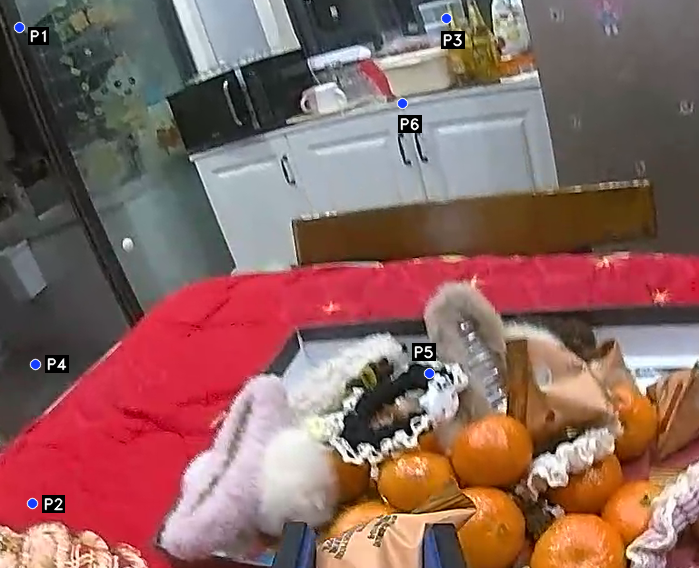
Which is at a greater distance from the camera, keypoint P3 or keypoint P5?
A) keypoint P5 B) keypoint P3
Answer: B
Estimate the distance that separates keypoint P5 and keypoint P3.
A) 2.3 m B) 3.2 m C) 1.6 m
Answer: C
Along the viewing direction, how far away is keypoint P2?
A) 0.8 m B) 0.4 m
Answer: B
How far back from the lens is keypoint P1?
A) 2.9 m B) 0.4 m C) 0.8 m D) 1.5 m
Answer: D
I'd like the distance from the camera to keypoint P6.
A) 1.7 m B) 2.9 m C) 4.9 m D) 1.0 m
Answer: A
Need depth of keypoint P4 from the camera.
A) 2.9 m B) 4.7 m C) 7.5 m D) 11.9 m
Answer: A
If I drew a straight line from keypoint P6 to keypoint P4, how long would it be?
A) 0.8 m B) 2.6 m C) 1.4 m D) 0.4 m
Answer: B
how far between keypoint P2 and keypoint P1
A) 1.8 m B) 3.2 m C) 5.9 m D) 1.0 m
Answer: A
